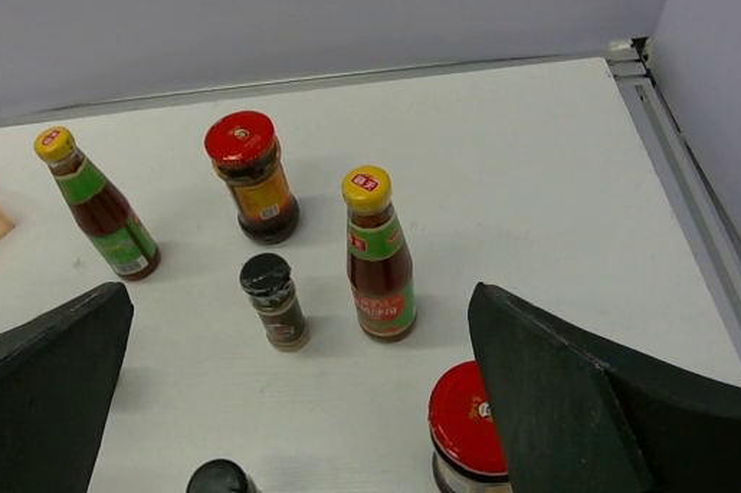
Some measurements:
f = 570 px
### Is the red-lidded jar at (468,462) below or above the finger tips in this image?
below

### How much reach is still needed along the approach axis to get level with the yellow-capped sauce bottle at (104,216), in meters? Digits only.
0.263

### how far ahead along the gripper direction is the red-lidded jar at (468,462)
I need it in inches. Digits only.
0.8

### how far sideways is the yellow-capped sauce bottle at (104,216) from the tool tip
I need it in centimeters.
left: 18.1

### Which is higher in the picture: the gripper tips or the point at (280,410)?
the gripper tips

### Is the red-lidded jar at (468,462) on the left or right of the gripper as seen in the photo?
right

